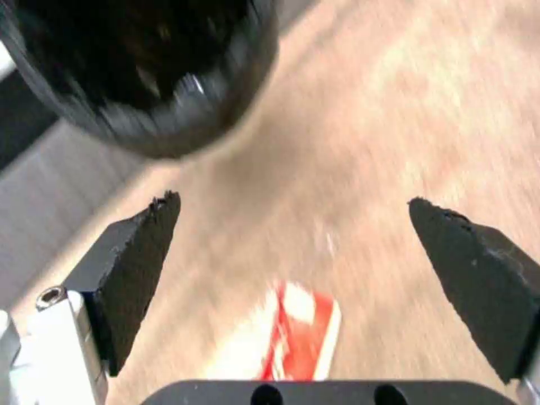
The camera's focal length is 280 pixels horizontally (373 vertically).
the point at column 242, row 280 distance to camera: 0.466 m
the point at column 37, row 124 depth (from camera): 0.565 m
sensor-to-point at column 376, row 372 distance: 0.322 m
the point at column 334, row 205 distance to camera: 0.470 m
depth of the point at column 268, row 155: 0.611 m
